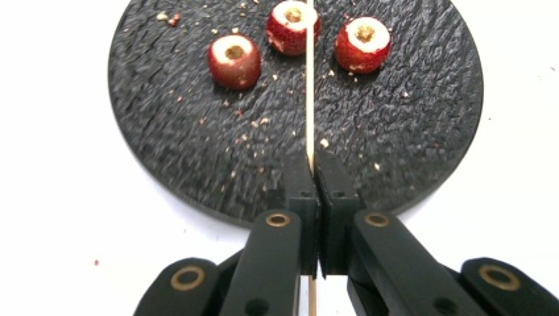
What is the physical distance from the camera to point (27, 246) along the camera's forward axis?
0.140 meters

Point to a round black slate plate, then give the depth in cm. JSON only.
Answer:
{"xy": [164, 150], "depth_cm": 13.9}

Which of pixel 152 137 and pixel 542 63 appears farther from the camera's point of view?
pixel 542 63

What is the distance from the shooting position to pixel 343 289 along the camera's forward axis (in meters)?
0.132

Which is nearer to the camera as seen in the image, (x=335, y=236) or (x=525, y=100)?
(x=335, y=236)

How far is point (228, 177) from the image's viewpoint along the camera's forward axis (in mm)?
139

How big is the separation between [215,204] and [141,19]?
12.2 cm

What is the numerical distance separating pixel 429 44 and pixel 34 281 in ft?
0.810

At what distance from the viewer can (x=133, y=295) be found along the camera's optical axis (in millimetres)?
134

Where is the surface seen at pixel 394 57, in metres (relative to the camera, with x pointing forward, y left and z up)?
(0.176, -0.071, 0.062)

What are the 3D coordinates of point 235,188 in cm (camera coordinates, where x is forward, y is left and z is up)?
(13.5, 2.1, -1.4)

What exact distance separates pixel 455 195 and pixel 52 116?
235 mm

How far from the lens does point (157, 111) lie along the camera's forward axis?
15.0cm

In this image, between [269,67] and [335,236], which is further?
[269,67]

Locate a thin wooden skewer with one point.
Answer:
(310, 92)

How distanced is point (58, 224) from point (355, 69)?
180mm

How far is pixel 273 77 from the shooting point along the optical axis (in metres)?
0.170

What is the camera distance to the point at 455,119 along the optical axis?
15.2 centimetres

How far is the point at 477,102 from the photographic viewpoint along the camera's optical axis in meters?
0.153
